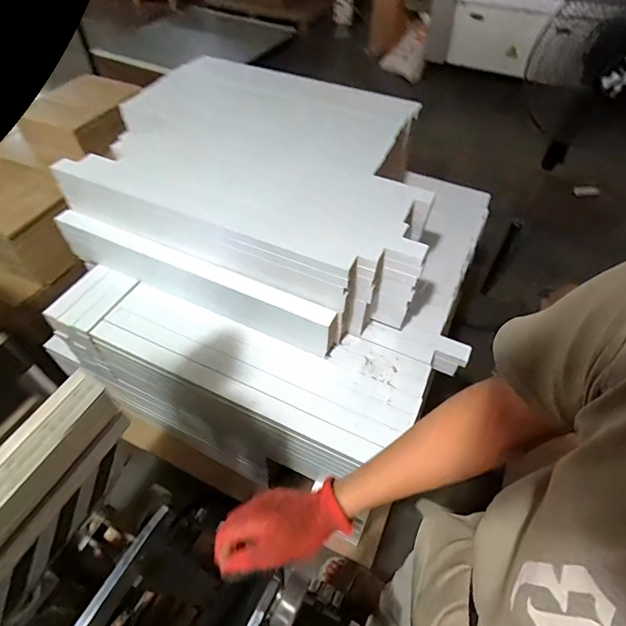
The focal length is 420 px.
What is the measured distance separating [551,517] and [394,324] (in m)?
0.785

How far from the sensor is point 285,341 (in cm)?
100.0

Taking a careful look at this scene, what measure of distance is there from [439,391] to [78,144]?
146.1 cm

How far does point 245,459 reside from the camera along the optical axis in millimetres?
1173

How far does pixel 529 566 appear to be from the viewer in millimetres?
243

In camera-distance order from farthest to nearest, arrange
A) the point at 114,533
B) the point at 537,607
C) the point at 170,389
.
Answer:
the point at 170,389 > the point at 114,533 > the point at 537,607

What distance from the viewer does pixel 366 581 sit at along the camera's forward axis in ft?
3.801

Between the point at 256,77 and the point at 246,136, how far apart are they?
0.623ft

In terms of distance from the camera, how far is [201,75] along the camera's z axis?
1.299 m

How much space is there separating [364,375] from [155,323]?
20.53 inches

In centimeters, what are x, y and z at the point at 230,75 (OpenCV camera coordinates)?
(-26.0, -74.8, 131.5)

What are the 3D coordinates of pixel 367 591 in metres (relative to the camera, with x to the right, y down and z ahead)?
(0.150, 0.764, 1.146)

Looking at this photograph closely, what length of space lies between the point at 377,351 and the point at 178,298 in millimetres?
523

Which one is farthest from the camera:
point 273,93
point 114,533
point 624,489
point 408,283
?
point 273,93

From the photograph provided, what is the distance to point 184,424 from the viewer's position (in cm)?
117.7

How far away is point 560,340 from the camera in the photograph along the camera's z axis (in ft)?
0.885

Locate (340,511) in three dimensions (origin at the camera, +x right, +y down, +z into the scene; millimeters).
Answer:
(30, 218, 459)

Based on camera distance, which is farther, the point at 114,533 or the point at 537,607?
the point at 114,533

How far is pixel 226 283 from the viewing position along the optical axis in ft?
3.122

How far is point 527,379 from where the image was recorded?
1.004 feet

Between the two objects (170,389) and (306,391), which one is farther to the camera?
(170,389)

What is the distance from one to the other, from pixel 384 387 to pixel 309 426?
0.611ft

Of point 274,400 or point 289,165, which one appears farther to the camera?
point 289,165
